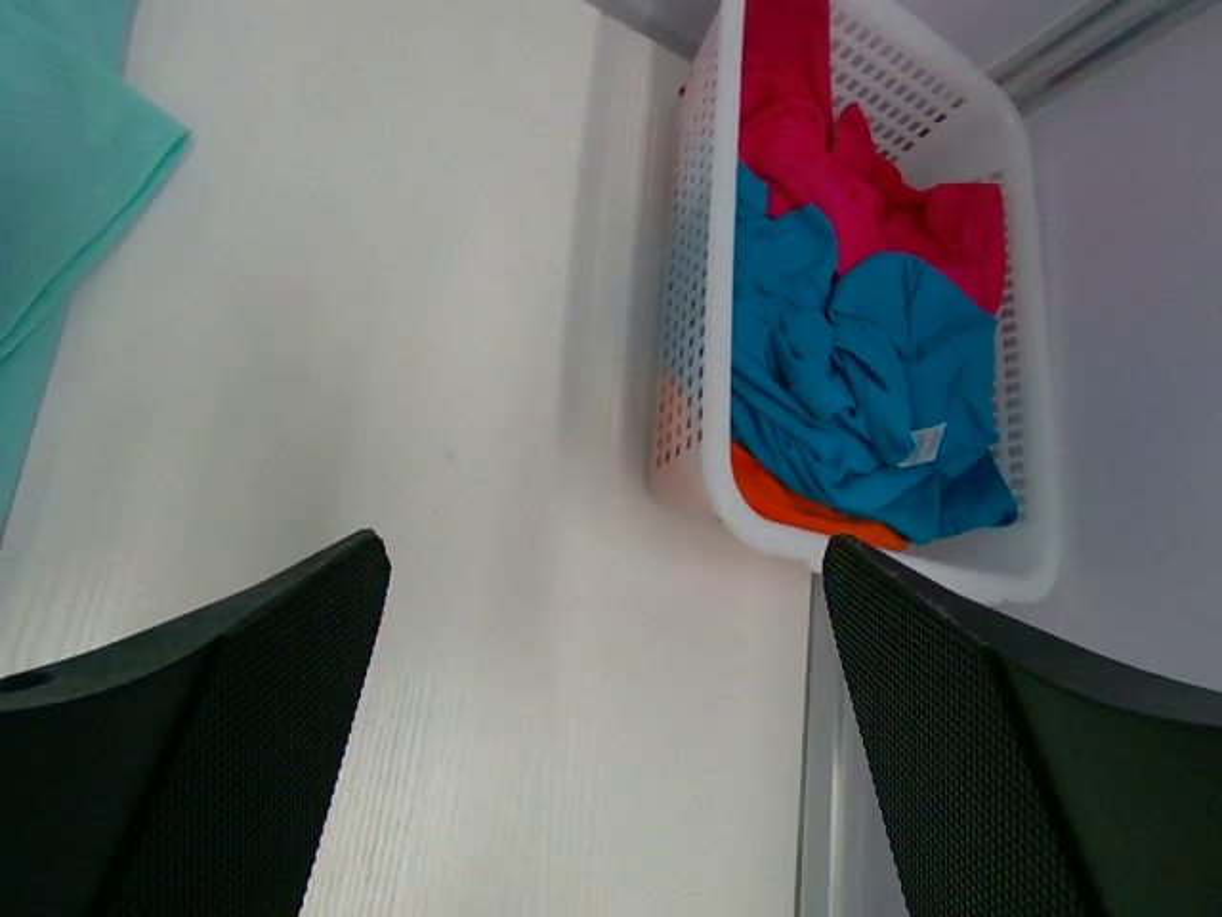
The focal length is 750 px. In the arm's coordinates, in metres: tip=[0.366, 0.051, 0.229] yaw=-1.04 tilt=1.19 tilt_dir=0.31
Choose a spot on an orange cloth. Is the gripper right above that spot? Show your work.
Orange cloth: pixel (802, 512)
Where the gripper would land: (379, 608)
Offset right in the picture ≈ 0.191 m
Offset up in the picture ≈ 0.050 m
Picture right, in the arm's axes = (cos(yaw), sin(yaw)) = (cos(-1.04), sin(-1.04)) = (0.506, -0.862)
Picture up, in the arm's axes = (-sin(yaw), cos(yaw)) = (0.862, 0.506)
Move = offset right × picture right + offset up × picture up = 0.191 × (0.506, -0.862) + 0.050 × (0.862, 0.506) = (0.140, -0.139) m
Goal = tip + move = (0.366, 0.051) + (0.140, -0.139) = (0.506, -0.088) m
Length of the move = √(0.140² + (-0.139)²) = 0.197 m
Lined up (within 0.02 m)? 0.197 ≥ 0.02, so no
